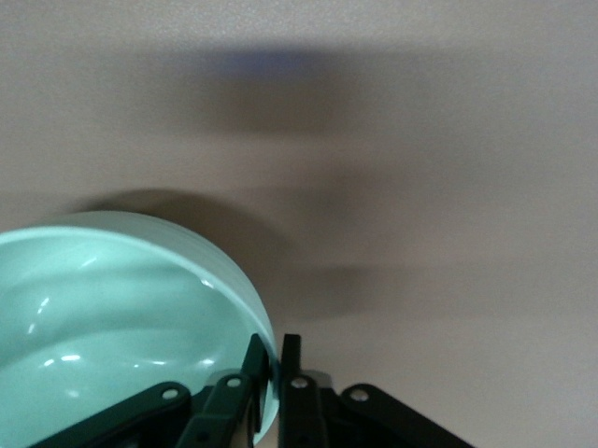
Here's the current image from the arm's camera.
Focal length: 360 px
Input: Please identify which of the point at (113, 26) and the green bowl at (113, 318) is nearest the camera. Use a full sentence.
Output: Looking at the point at (113, 26) and the green bowl at (113, 318), the camera sits closer to the point at (113, 26).
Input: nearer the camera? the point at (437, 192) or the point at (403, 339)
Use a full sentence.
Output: For the point at (437, 192) versus the point at (403, 339), closer to the camera is the point at (437, 192).
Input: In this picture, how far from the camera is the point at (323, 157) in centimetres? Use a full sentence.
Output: From the viewpoint of this photo, the point at (323, 157) is 15.5 cm away.
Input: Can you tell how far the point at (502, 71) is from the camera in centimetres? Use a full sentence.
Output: The point at (502, 71) has a depth from the camera of 14.2 cm.
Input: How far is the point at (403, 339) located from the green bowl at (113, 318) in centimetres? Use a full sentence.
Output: As the crow flies, the point at (403, 339) to the green bowl at (113, 318) is 15.3 cm.
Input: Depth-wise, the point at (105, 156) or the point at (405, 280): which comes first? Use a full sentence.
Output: Out of the point at (105, 156) and the point at (405, 280), closest to the camera is the point at (105, 156).
